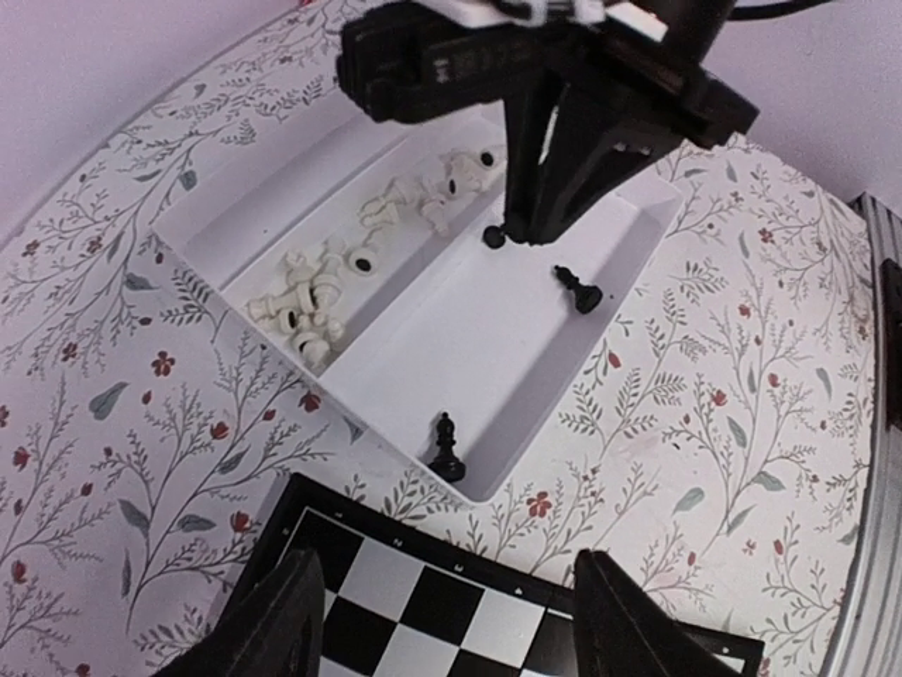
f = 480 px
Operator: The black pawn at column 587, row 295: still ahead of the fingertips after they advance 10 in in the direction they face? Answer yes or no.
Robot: no
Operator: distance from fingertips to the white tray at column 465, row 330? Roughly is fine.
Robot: Measured from the fingertips, the white tray is 8 in away.
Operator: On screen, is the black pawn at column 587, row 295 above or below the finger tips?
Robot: In the picture, the black pawn at column 587, row 295 is above the finger tips.
